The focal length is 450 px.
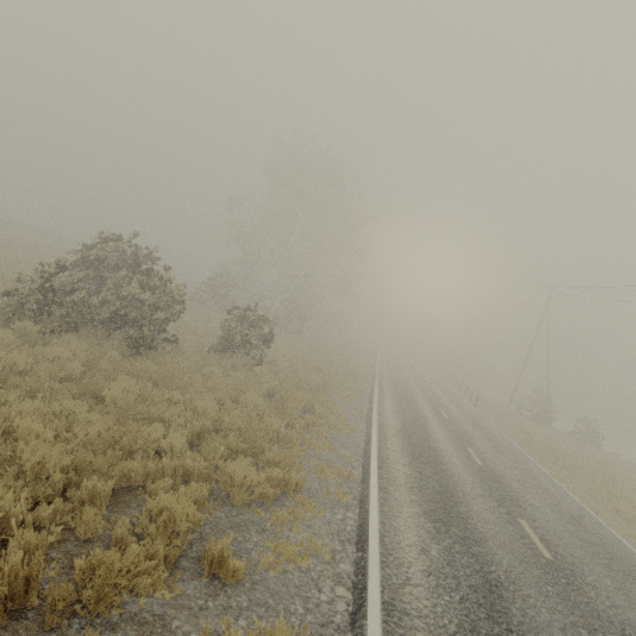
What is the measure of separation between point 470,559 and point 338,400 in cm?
1108

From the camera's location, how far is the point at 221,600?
5602 millimetres

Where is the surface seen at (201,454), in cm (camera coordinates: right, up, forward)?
(-214, -255, 921)

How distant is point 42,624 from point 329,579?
3.36m

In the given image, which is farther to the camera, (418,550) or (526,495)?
(526,495)

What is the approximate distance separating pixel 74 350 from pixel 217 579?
9.11 meters

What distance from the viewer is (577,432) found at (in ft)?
104

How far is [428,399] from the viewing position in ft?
87.1

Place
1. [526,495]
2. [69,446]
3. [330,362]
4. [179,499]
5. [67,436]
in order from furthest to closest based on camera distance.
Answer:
[330,362] → [526,495] → [67,436] → [69,446] → [179,499]

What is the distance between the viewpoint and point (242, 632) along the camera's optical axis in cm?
523

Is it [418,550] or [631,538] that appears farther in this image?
[631,538]

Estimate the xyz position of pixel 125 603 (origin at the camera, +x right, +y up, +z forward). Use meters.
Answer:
(-1.90, -2.85, 5.16)

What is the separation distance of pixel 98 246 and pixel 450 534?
13896 mm

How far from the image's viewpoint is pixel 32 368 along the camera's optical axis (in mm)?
10633

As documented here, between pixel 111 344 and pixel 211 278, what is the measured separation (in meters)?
20.0

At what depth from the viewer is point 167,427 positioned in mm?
10481

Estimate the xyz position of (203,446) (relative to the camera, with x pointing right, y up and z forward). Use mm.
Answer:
(-2121, -2401, 9216)

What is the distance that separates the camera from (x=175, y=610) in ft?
17.3

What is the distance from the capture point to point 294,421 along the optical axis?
41.1ft

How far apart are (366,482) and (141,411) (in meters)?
4.98

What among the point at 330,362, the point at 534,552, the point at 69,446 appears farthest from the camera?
the point at 330,362

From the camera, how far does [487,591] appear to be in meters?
7.05

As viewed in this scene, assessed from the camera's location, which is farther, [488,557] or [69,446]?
[488,557]
